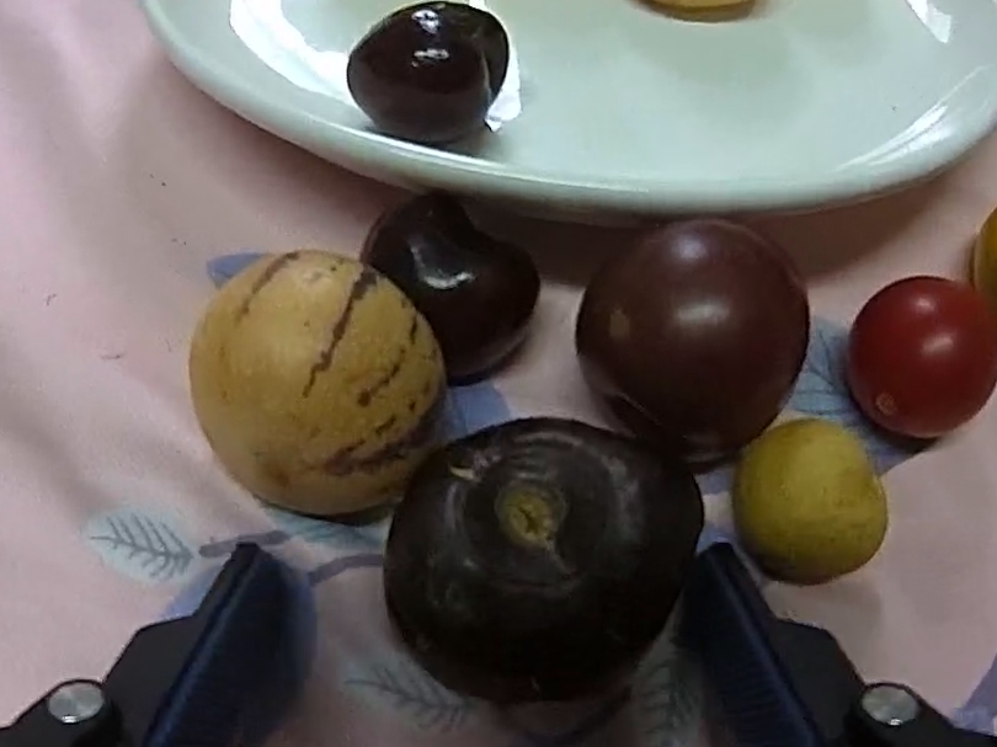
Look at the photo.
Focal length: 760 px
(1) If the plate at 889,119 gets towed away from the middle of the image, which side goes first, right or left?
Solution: right
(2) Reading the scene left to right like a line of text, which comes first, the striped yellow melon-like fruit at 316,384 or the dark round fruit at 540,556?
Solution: the striped yellow melon-like fruit
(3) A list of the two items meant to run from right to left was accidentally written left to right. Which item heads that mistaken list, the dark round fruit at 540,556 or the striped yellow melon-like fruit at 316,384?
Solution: the striped yellow melon-like fruit
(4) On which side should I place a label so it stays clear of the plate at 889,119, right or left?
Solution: left
